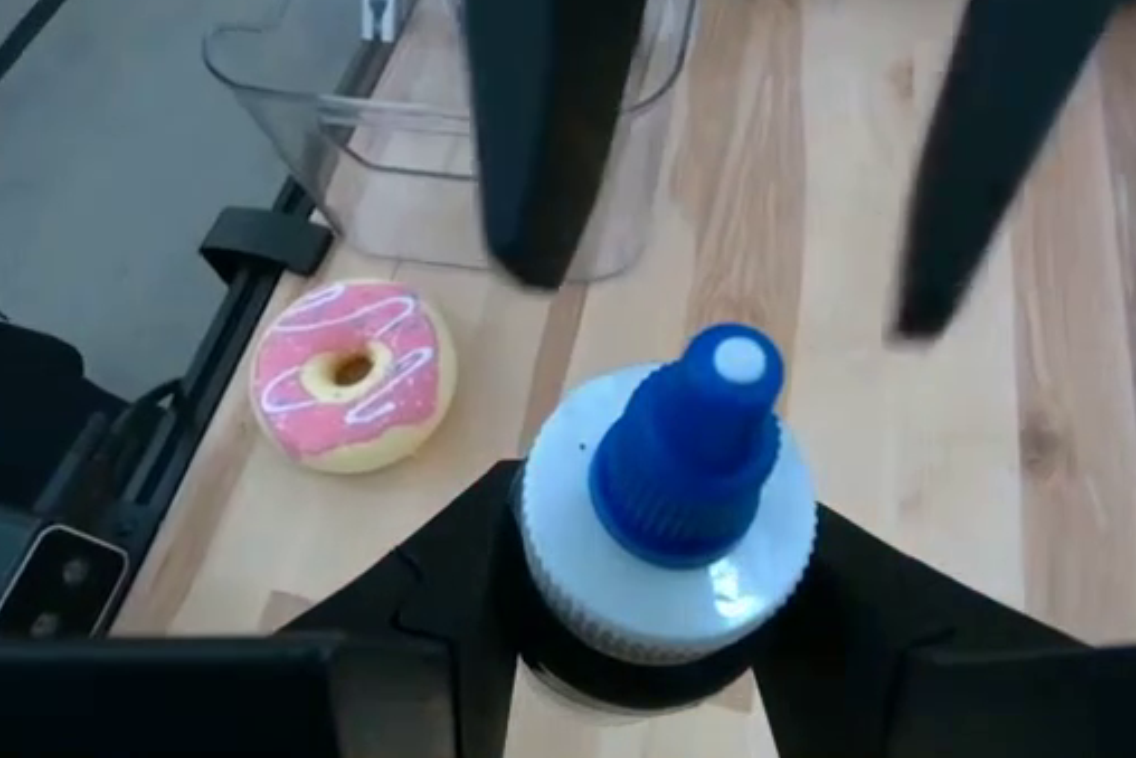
How far does the pink donut at (x=352, y=367) lie from the point of view of this shot (inches)? Roughly is fine. Say it as you would aloud.
twelve inches
Looking at the picture, what's the actual width of the pink donut at (x=352, y=367) (inches)? Roughly is fine. Say it as you would aloud.
three inches
Can you tell whether the blue cap is broader than 1 inch?
no
